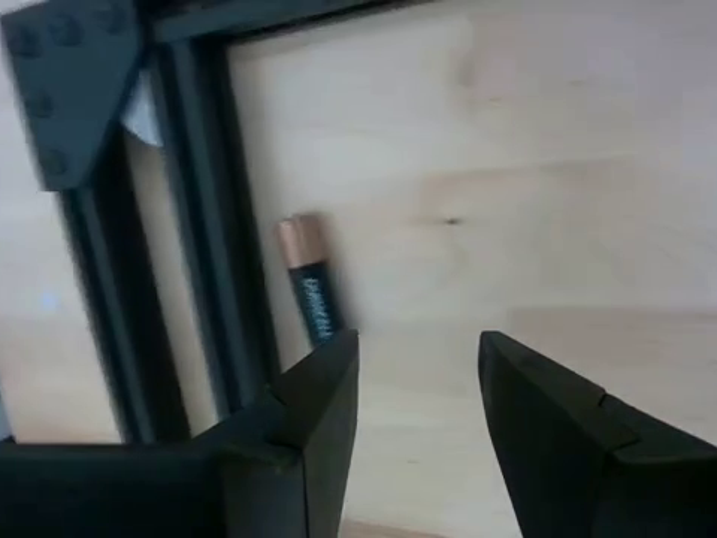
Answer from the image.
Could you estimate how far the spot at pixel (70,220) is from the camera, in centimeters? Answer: ~19.1 cm.
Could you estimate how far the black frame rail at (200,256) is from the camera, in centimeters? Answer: ~17.4 cm.
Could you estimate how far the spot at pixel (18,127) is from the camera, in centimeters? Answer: ~21.1 cm.
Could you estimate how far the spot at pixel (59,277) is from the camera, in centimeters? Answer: ~22.2 cm.
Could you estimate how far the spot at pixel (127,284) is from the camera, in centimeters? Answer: ~19.5 cm.
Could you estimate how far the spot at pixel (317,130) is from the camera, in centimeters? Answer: ~16.2 cm.
